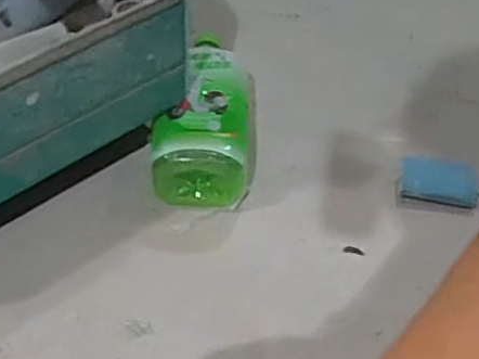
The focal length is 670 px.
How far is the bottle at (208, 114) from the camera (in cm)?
68.5
